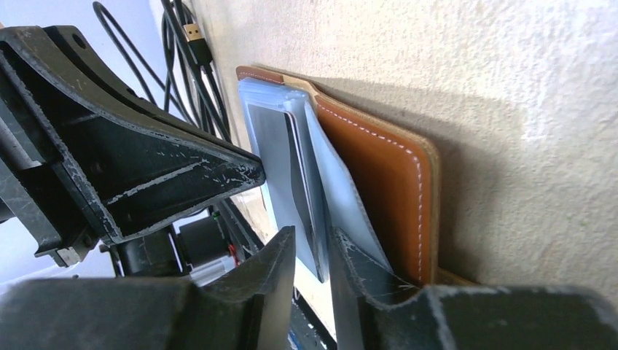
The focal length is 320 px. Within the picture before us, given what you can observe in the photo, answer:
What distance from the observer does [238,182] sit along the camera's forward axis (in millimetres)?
178

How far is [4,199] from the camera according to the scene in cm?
12.7

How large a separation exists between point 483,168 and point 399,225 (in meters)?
0.034

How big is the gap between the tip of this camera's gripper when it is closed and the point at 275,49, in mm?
90

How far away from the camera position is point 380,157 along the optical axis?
0.096m

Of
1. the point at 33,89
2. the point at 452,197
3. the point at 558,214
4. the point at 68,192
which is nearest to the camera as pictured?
the point at 558,214

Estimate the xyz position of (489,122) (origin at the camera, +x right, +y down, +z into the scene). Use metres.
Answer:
(0.038, -0.012, 0.068)

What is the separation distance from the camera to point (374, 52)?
0.093m

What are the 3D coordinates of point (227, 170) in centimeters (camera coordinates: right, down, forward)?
(-4.8, -0.5, 17.3)

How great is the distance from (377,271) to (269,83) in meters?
0.105

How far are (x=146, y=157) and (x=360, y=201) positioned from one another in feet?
0.372

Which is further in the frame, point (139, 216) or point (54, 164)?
point (139, 216)

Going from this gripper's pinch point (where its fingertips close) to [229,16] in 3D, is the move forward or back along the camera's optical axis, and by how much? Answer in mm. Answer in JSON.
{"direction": "forward", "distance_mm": 46}

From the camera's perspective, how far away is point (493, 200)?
0.073m

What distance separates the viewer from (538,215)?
0.065m

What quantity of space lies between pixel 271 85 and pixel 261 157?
0.045m

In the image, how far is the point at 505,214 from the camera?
0.072 metres

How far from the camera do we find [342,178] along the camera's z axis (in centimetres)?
11.0

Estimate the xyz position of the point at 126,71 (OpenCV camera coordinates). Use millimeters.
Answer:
(-343, -196, 570)

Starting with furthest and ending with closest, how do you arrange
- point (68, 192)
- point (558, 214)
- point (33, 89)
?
1. point (68, 192)
2. point (33, 89)
3. point (558, 214)

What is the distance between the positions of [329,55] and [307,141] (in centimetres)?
3.4

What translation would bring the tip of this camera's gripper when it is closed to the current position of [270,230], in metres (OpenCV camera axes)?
(-0.038, 0.019, 0.134)

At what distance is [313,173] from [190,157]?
0.235ft

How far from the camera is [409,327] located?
3.4 cm

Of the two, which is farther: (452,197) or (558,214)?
(452,197)

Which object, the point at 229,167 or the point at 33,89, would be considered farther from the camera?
the point at 229,167

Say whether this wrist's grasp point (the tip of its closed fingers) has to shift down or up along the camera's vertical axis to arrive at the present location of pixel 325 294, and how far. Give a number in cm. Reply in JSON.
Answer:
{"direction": "down", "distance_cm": 4.8}
